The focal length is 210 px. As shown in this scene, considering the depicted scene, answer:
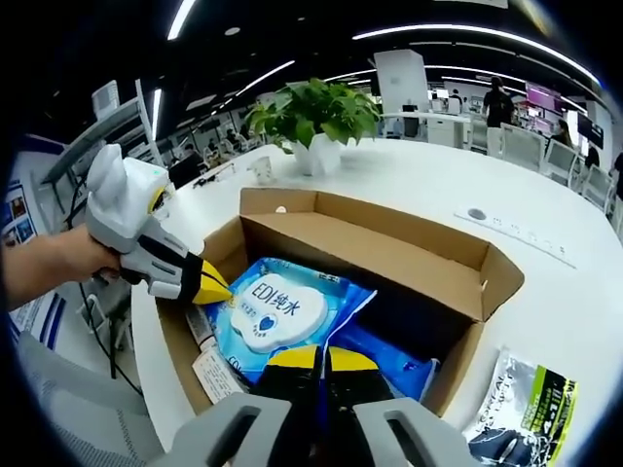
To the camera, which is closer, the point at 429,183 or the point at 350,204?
the point at 350,204

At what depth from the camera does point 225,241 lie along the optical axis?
0.26m

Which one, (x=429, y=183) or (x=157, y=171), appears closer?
(x=157, y=171)

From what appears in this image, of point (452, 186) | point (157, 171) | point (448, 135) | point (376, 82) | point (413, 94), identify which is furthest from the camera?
point (376, 82)

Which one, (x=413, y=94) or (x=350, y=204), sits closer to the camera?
(x=350, y=204)

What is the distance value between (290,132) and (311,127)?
83 mm

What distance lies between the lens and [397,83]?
355.0cm

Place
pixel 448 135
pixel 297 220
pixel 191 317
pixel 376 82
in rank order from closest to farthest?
pixel 191 317, pixel 297 220, pixel 448 135, pixel 376 82

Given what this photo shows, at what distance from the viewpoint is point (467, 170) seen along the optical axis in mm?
473

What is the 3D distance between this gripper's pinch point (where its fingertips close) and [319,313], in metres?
0.02

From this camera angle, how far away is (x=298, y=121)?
1.425ft

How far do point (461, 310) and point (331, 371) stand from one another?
0.278ft

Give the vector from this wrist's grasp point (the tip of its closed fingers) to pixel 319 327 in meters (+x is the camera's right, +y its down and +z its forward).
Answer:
(-0.012, 0.001, 0.015)

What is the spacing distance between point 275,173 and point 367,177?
36.8 cm

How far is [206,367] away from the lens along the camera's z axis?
125 mm

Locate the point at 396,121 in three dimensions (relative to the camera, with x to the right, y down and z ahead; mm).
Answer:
(1638, -2784, 3592)

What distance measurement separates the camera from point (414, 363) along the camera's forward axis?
120 mm

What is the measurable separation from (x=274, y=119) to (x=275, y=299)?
0.49m

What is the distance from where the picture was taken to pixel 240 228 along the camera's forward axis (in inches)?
10.75

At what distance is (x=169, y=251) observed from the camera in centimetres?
17.4

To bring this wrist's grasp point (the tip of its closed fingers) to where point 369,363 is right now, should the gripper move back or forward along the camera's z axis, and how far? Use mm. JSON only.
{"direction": "back", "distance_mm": 46}

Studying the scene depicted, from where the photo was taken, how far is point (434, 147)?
2.313 feet

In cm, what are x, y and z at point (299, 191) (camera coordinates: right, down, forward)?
(-3.6, -10.0, 33.9)

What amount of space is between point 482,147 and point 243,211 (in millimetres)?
2995

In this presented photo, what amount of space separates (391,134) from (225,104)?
15.641ft

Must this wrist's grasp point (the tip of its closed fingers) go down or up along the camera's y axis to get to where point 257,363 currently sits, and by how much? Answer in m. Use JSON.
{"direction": "down", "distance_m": 0.030}

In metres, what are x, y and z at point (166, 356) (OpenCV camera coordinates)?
(-0.217, 0.151, 0.201)
